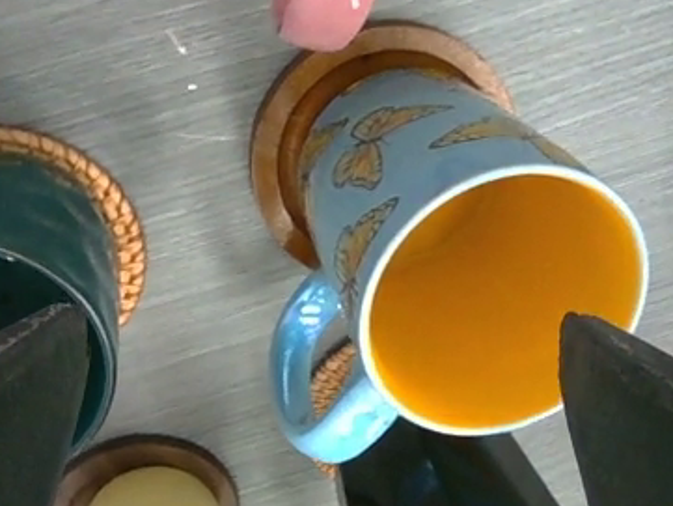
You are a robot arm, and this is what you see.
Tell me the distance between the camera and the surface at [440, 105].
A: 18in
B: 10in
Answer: B
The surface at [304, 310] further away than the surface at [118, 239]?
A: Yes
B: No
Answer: B
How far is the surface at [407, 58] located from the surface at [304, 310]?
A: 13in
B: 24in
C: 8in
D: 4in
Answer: D
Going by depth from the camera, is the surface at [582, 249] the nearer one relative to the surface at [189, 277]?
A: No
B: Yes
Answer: B
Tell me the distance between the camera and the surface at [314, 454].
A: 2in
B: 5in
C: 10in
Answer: C
